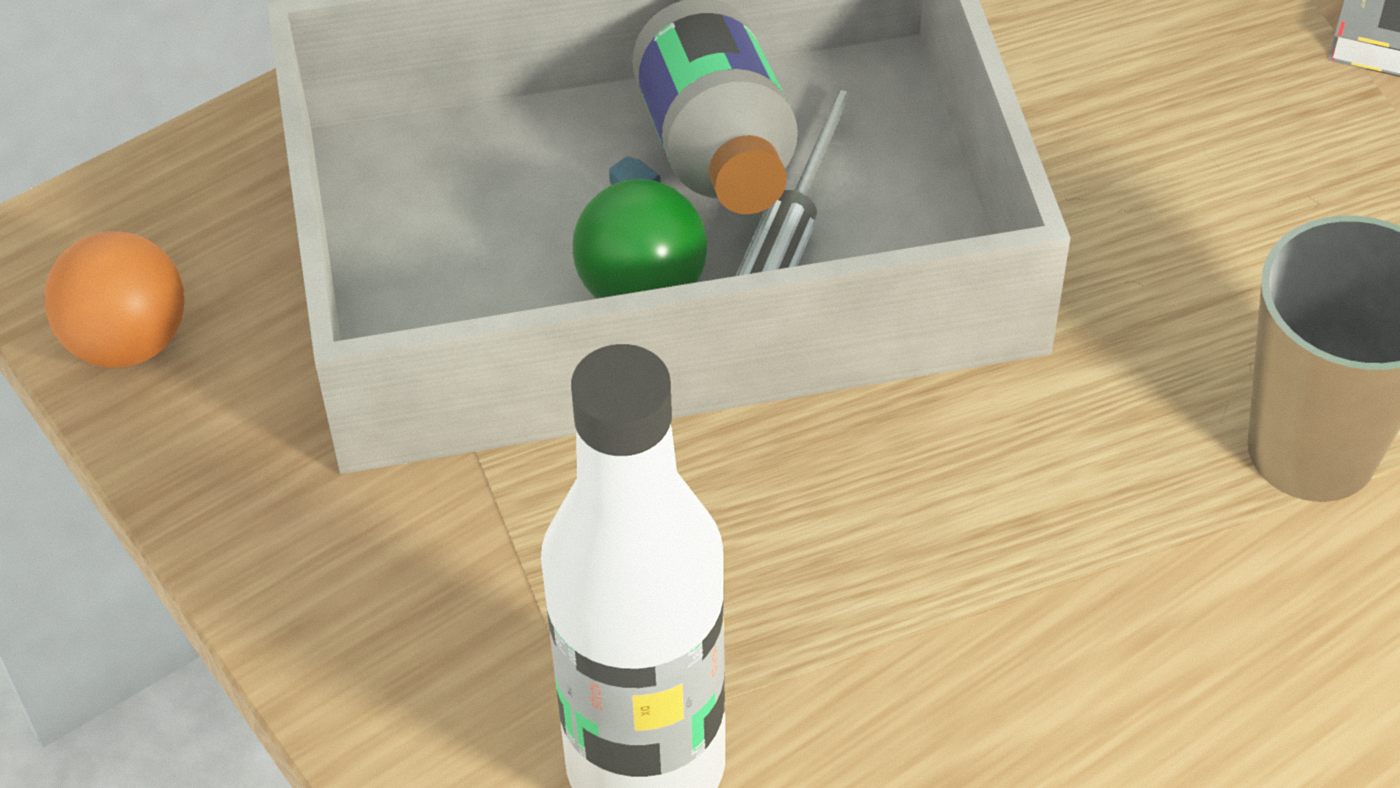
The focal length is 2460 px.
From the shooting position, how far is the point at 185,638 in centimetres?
197.3

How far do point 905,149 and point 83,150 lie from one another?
2.155 feet

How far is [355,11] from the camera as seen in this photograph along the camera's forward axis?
1.065 m

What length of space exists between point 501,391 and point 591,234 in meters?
0.080

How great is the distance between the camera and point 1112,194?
108.9cm

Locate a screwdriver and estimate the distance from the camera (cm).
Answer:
(791, 211), 105.2 cm

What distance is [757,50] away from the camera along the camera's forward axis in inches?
41.86

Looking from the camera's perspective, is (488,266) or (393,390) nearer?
(393,390)

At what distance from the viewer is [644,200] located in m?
1.011

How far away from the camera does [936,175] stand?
3.586 ft

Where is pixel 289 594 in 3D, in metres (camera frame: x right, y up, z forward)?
(-0.162, -0.079, 0.970)

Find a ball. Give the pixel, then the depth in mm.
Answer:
[114, 299], 997 mm

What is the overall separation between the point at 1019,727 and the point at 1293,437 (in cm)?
15.7

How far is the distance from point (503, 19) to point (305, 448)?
21.5 cm

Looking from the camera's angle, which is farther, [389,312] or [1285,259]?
[389,312]

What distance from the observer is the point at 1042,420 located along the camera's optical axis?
1015 mm

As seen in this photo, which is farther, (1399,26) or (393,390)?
(1399,26)

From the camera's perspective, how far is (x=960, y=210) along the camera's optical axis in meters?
1.080

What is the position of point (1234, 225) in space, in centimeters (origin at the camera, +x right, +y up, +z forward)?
(23.4, 7.4, 107.7)
